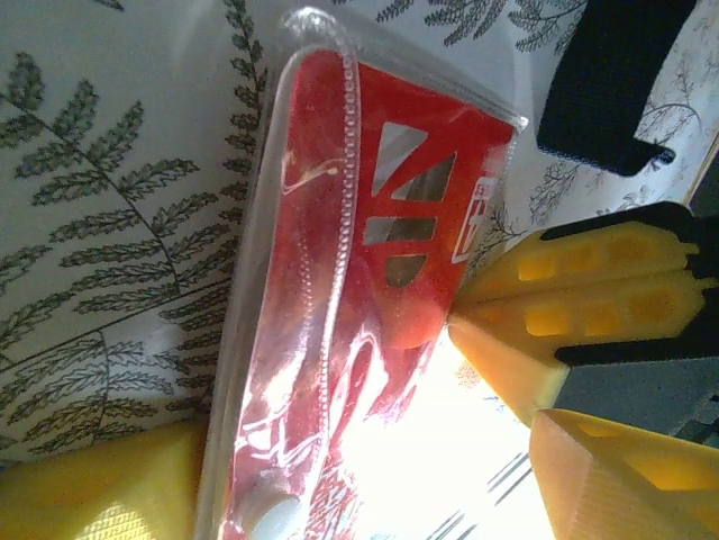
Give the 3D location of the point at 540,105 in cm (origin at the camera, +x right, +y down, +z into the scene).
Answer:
(5.0, -4.6, 12.1)

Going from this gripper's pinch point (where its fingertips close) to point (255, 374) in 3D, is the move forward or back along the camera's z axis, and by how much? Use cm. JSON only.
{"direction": "back", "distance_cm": 1.9}

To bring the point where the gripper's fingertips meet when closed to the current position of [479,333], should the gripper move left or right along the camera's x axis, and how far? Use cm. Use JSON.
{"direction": "right", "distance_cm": 3.1}

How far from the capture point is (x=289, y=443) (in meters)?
0.086

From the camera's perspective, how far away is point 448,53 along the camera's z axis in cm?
9.1

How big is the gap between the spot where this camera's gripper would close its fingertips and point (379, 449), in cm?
4.3

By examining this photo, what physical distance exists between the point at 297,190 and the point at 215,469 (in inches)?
2.09

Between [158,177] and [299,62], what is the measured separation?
2.7 centimetres

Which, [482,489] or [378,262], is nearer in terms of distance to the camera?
[378,262]

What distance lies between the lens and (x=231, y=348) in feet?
0.241

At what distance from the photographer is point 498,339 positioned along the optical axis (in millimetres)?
116

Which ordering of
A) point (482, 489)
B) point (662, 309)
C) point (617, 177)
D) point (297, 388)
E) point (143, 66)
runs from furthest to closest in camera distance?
1. point (482, 489)
2. point (617, 177)
3. point (662, 309)
4. point (297, 388)
5. point (143, 66)

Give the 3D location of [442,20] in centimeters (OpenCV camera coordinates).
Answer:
(1.6, -5.0, 8.6)

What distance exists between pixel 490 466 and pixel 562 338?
164mm

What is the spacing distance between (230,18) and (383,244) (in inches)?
1.76

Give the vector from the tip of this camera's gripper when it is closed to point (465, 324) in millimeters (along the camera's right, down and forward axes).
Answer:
(28, -19, 32)

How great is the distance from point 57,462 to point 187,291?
3.4cm

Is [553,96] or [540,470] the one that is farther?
[553,96]

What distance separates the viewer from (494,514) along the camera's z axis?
299mm

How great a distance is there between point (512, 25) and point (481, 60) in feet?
0.040

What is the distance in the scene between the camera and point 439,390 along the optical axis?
0.517 feet

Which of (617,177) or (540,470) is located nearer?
(540,470)

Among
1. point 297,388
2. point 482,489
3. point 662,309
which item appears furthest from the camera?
point 482,489

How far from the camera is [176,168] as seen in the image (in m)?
0.066

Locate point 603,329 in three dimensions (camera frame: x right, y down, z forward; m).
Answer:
(0.059, 0.014, 0.107)

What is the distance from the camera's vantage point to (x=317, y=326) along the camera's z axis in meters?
0.079

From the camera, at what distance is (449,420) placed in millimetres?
176
